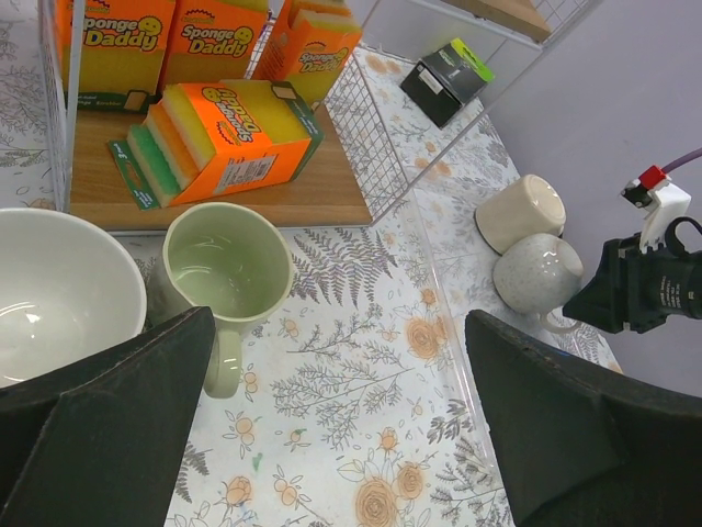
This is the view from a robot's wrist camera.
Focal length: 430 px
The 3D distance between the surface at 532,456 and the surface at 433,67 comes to 66.2 cm.
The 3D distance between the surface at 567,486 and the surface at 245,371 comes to 28.8 cm.
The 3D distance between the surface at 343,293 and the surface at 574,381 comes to 34.8 cm.
